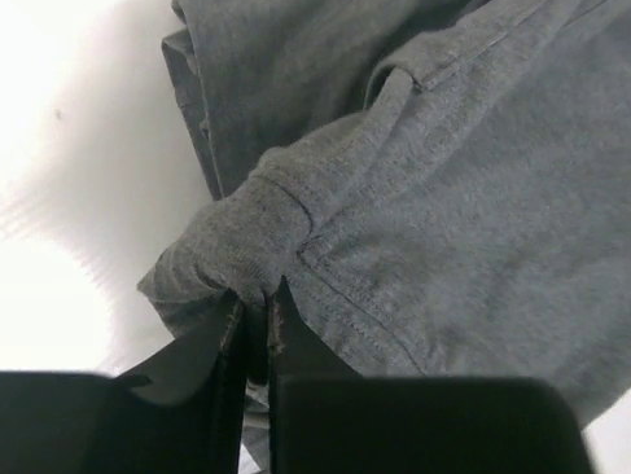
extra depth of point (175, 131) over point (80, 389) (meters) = 0.19
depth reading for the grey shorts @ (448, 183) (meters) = 0.22
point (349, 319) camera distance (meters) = 0.19
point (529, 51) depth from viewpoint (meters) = 0.20
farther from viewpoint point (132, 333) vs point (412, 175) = point (132, 333)
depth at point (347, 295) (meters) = 0.20
